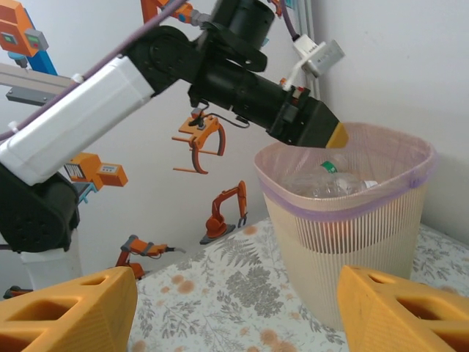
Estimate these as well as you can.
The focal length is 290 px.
The axial distance from the jaws to the bin near (367, 227) is 10 inches.
Horizontally, the bin near (367, 227) is offset from the gripper to the right.
